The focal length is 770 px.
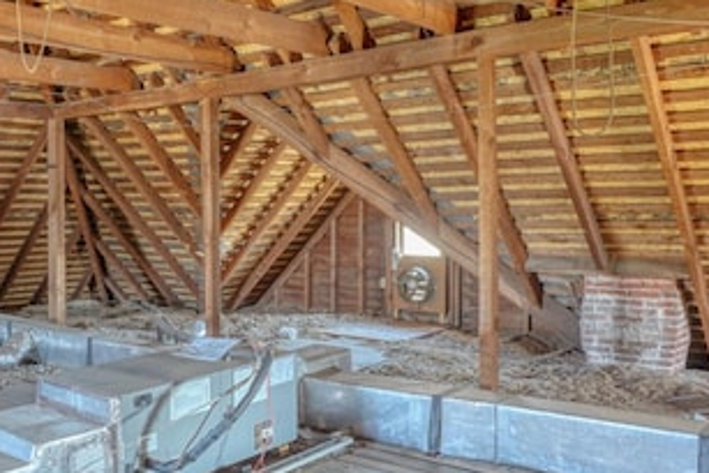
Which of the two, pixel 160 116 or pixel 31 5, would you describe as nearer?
pixel 31 5

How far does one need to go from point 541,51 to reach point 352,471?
9.51ft

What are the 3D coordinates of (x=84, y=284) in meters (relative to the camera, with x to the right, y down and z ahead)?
(-4.03, 0.72, 11.04)

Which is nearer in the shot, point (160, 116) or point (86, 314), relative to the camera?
point (160, 116)

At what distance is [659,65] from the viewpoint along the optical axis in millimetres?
5062

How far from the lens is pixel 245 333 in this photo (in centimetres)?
850

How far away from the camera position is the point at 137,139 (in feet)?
26.9

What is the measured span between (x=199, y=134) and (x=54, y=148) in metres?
1.74

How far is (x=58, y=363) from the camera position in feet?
22.3

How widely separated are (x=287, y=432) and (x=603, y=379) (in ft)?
10.9

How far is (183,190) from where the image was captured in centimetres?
791

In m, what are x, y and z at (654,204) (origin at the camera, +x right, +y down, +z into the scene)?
(2.24, -0.26, 6.18)

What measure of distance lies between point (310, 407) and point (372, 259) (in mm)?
5255

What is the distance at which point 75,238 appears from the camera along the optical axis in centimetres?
1029

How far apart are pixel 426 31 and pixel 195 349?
2.73 metres

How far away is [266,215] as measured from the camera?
9034 mm

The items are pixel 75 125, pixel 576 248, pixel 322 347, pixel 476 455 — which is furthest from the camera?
pixel 75 125

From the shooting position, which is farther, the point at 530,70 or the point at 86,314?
the point at 86,314

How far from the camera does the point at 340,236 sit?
33.2 feet

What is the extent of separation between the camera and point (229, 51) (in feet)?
21.1

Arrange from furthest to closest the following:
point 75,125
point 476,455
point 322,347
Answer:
point 75,125 → point 322,347 → point 476,455

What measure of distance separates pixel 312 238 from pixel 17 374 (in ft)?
15.4

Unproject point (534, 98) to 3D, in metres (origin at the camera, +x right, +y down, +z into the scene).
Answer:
(1.24, -0.99, 5.59)
